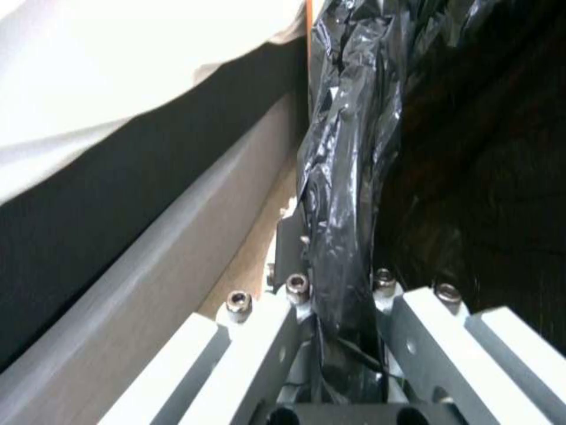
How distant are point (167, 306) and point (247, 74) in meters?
0.33

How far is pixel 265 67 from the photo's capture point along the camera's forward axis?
56.2 centimetres

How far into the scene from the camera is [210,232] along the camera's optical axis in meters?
0.53

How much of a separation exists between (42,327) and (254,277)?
1.156 feet

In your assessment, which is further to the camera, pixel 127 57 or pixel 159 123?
pixel 159 123

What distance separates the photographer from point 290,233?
0.12 meters

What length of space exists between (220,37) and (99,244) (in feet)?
0.92

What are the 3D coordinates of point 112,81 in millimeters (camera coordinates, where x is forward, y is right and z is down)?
(322, -193, -113)

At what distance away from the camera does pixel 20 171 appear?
26.8 centimetres

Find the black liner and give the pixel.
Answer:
(342, 195)

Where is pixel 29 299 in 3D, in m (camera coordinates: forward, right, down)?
(0.316, -0.282, 0.072)

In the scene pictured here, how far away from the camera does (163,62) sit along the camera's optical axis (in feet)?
1.21

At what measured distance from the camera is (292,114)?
740 millimetres

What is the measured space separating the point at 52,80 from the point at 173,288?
27.9 centimetres

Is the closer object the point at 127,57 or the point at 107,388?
the point at 127,57

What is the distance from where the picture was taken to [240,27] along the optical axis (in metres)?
0.47

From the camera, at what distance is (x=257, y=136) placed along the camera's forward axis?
2.022ft

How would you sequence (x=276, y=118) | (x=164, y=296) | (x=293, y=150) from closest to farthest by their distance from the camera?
(x=164, y=296) < (x=276, y=118) < (x=293, y=150)
